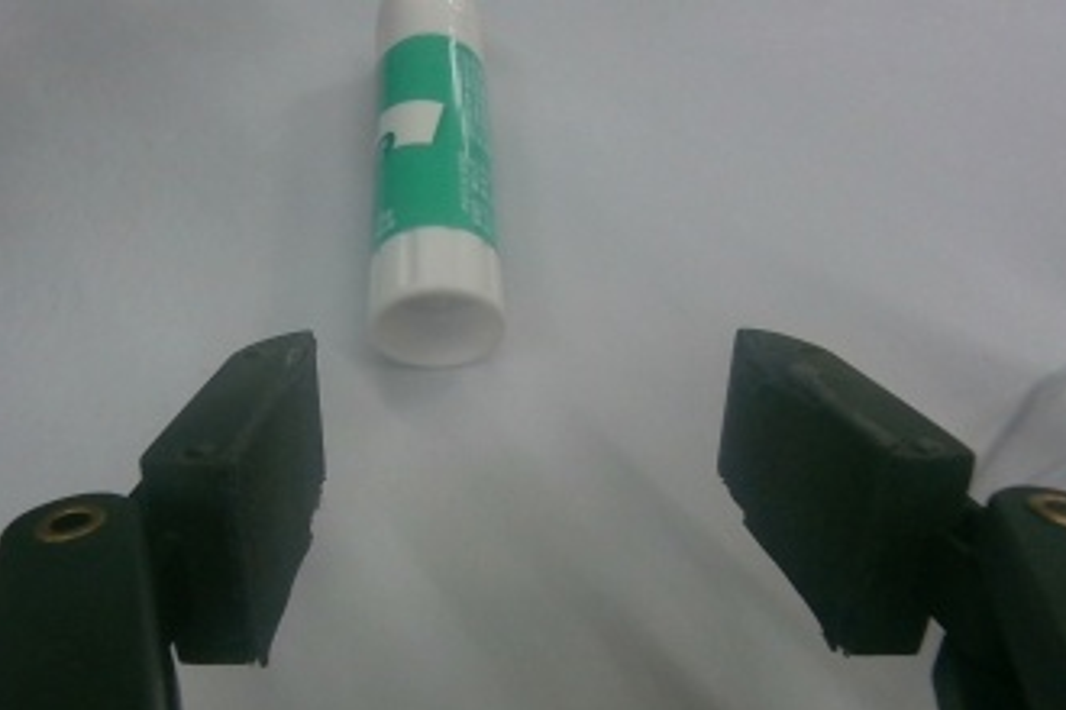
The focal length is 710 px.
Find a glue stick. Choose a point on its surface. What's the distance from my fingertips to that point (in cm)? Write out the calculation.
Where the fingertips would meet: at (529, 427), depth ~ 11.2 cm
Glue stick: at (434, 243), depth ~ 12.4 cm
Ahead = object depth - fingertip depth = 12.4 - 11.2 = 1.2 cm
Right of the fingertips ~ -1.6 cm
Down from the fingertips ~ -3.2 cm
Total distance = sqrt(ahead**2 + right**2 + down**2) = sqrt(1.2**2 + (-1.6)**2 + (-3.2)**2) = 3.8 cm
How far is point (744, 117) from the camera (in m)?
0.176
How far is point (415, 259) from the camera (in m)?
0.122
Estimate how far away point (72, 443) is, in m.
0.132
